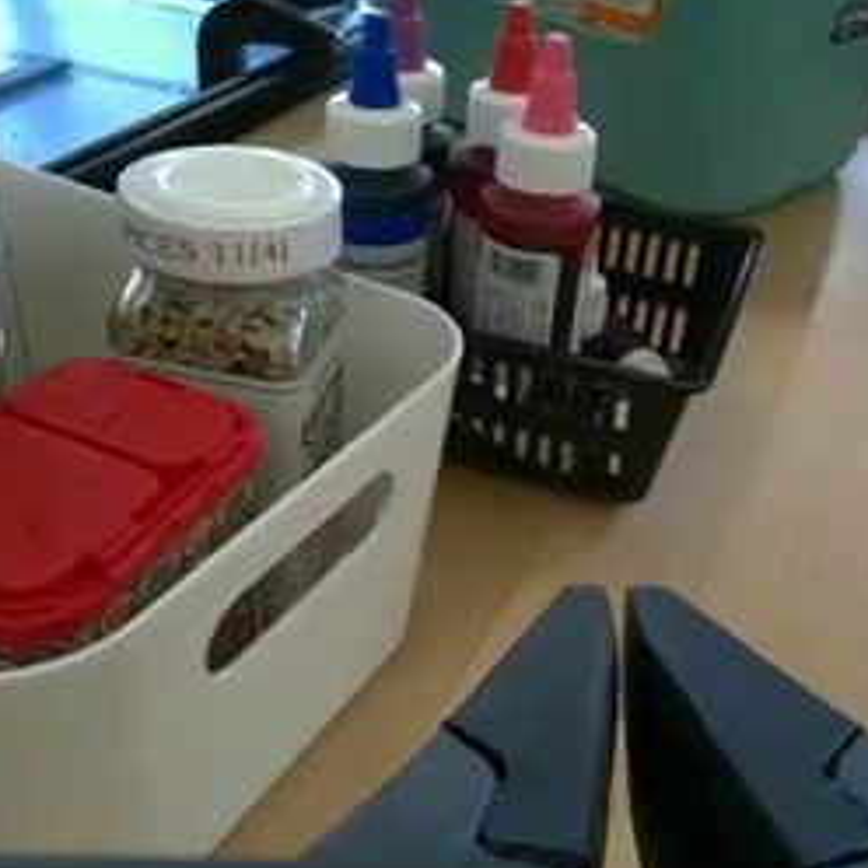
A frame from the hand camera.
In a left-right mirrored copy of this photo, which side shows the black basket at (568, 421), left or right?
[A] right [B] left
[B]
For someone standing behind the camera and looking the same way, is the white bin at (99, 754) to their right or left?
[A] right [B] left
[B]
